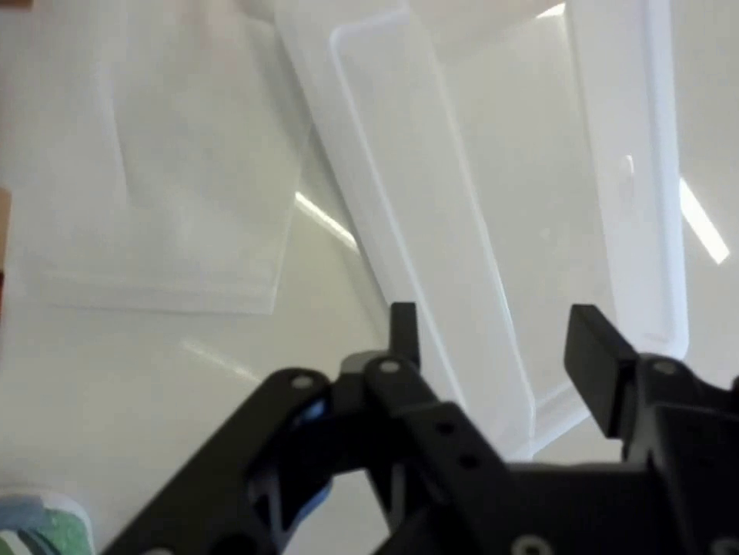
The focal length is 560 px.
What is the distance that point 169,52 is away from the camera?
7.45 inches

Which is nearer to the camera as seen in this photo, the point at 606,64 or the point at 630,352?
the point at 630,352

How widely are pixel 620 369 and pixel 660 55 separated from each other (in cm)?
20.5

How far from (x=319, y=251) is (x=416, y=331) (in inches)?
3.96

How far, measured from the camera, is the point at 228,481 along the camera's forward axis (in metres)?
0.090

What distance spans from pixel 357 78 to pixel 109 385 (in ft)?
0.501

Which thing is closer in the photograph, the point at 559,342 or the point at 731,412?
the point at 731,412

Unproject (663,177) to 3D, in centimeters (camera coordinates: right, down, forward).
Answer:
(15.7, -5.3, 29.7)

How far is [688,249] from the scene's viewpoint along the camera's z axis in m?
0.326

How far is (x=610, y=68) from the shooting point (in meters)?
0.258

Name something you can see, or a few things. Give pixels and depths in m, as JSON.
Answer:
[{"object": "lid", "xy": [508, 193], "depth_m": 0.261}, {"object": "flat napkin", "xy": [184, 193], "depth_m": 0.208}]

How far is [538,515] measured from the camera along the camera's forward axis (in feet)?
0.245

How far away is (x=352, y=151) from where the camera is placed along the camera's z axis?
22.6 cm

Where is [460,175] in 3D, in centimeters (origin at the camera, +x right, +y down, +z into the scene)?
(4.0, -4.5, 24.8)

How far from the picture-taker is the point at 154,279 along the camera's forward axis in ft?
0.707

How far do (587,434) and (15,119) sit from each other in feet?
1.096

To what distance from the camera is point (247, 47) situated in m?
0.197

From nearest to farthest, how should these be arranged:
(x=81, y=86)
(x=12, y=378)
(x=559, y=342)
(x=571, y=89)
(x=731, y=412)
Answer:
(x=731, y=412) < (x=81, y=86) < (x=12, y=378) < (x=571, y=89) < (x=559, y=342)
